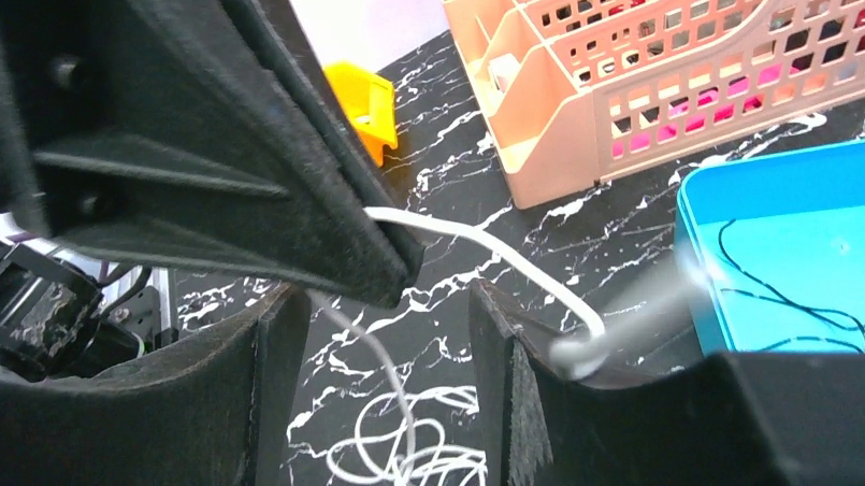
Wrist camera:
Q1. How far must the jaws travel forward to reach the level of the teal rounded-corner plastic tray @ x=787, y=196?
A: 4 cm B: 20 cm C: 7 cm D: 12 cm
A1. D

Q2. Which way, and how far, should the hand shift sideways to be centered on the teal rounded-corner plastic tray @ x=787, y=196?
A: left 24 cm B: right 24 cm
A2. B

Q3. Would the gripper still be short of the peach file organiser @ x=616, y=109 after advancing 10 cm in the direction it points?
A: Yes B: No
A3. A

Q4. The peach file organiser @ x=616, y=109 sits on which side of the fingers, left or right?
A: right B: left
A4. A

